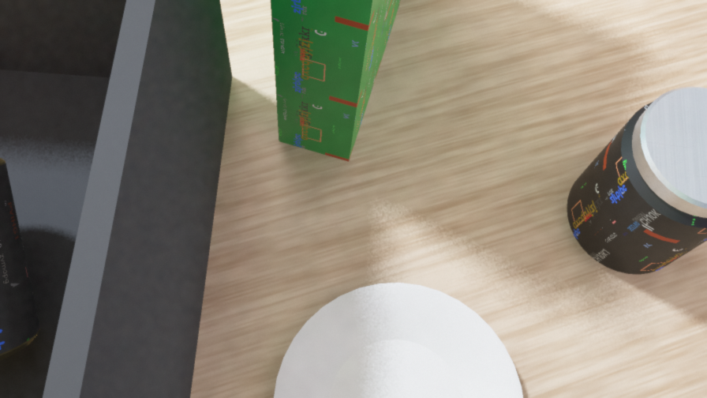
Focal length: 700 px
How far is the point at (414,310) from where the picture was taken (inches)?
17.9

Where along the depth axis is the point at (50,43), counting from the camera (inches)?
18.9

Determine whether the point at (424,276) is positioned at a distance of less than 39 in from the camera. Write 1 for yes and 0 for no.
1

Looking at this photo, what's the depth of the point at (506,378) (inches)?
17.2

